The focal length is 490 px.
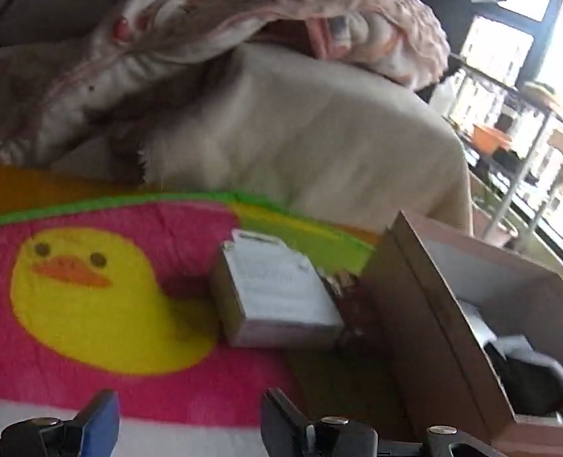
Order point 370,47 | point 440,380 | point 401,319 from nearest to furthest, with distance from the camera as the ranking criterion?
point 440,380, point 401,319, point 370,47

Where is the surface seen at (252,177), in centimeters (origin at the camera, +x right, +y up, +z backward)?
(-2.5, 4.4, -43.0)

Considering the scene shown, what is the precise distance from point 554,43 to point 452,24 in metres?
1.836

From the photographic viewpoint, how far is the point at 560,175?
6.672 feet

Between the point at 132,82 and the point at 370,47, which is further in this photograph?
the point at 370,47

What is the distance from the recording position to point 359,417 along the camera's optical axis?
0.257 m

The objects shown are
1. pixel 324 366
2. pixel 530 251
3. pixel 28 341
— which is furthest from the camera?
pixel 530 251

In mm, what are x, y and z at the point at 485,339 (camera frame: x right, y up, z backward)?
(152, -76, -334)

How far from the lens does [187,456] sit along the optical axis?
19.3 centimetres

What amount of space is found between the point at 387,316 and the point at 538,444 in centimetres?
14.1

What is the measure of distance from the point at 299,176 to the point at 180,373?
248 mm

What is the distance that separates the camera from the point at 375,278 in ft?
1.175

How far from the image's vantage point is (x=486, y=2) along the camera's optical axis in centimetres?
265.8

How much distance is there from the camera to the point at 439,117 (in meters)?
0.492

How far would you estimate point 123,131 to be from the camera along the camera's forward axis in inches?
16.20

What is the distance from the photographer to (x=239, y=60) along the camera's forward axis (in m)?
0.387

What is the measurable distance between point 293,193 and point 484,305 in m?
0.202

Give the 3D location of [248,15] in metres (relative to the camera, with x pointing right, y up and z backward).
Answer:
(-0.021, 0.178, -0.386)

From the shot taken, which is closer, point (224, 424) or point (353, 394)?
point (224, 424)

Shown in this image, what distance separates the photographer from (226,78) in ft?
1.249

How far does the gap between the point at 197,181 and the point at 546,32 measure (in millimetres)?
2658

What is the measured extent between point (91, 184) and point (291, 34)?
8.90 inches

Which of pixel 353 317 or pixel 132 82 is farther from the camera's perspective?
pixel 132 82
